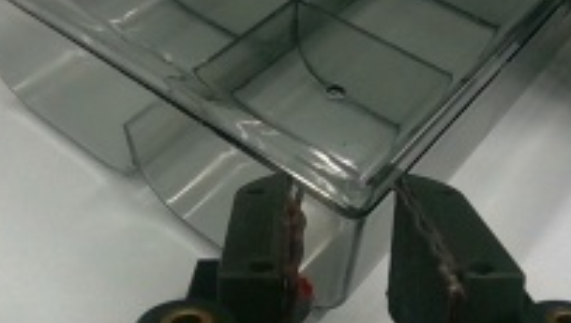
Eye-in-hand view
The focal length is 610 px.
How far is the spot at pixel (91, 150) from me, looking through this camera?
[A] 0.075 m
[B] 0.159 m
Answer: B
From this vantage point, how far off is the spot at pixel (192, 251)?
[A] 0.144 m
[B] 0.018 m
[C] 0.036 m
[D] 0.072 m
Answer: A
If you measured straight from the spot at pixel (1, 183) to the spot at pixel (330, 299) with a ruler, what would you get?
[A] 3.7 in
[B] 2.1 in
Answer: A
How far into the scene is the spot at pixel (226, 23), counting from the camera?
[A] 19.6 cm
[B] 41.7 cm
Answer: A
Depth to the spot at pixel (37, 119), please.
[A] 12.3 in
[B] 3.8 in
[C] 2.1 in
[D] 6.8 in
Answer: D
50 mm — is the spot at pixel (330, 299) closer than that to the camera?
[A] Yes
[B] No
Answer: B
